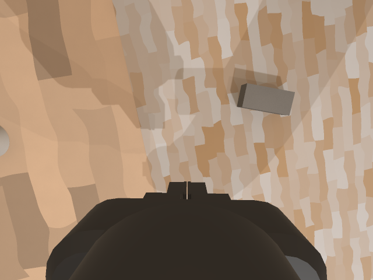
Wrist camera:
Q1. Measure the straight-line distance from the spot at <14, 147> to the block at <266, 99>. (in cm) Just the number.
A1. 25.2

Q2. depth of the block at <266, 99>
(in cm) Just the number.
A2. 20.1

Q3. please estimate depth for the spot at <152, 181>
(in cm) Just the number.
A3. 23.0

